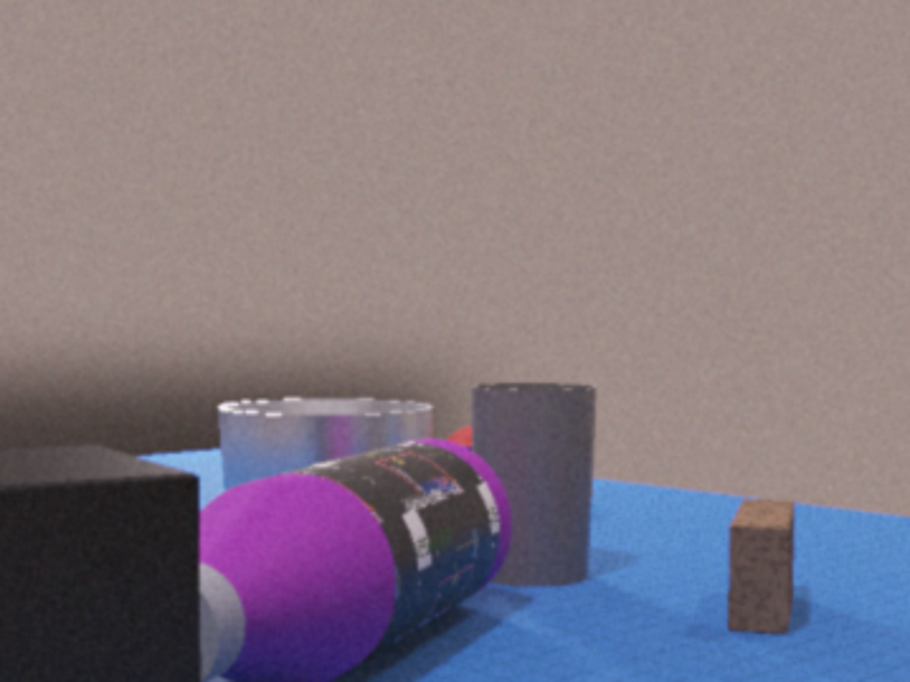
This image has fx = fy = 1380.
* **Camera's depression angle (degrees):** 2
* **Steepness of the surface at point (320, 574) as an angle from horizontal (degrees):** 71
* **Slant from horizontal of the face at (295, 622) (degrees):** 82
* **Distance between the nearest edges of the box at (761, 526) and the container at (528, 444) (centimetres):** 5.9
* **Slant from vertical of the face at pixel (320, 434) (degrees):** 1
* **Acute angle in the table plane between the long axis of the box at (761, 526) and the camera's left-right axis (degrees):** 75
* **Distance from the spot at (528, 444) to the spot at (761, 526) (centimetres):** 10.3
